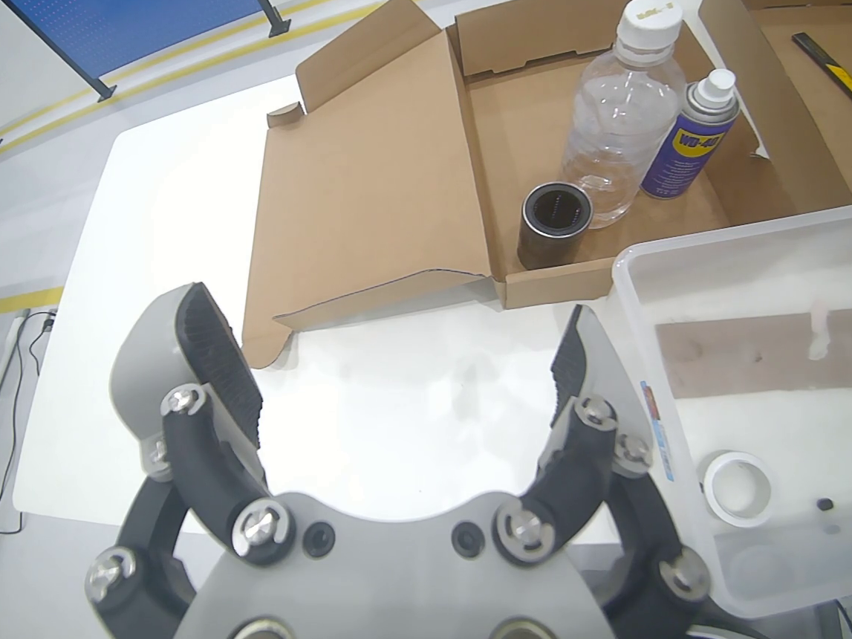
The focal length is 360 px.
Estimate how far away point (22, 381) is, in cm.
154.8
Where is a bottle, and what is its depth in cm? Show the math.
Position in the image: (629, 93)
Endpoints: (580, 187), (677, 6)
Size in the image = sqrt((677 - 580)**2 + (187 - 6)**2) = 205 px
Real size ~ 12.5 cm
Distance = focal length * real size / size in the image = 360 * 12.5 / 205 = 22.0 cm
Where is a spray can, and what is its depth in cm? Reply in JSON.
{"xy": [712, 108], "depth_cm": 23.2}
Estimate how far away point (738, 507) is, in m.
0.225
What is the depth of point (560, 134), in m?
0.372
